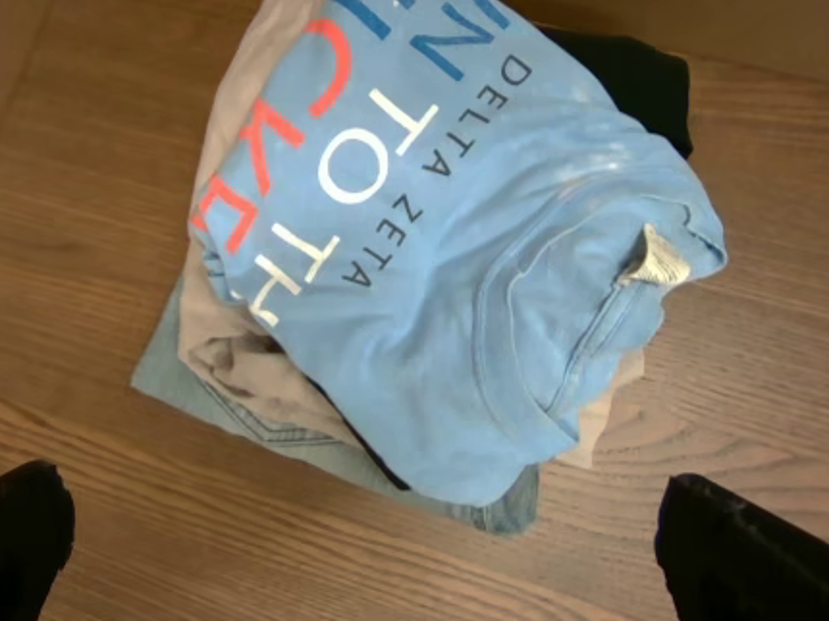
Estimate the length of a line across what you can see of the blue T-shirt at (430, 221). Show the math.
Physical size ≈ 21.7 cm
Endpoints: (267, 86), (611, 371)
Apparent size = sqrt((611 - 267)^2 + (371 - 86)^2) = 447 px
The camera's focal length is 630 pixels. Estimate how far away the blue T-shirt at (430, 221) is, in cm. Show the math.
Depth = focal length * physical size / apparent size = 630 * 21.7 / 447 = 30.6 cm
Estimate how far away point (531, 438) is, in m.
0.31
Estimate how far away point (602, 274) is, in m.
0.28
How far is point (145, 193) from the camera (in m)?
0.46
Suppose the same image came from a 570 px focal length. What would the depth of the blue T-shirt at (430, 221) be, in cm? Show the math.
Depth = focal length * physical size / apparent size = 570 * 21.7 / 447 = 27.7 cm
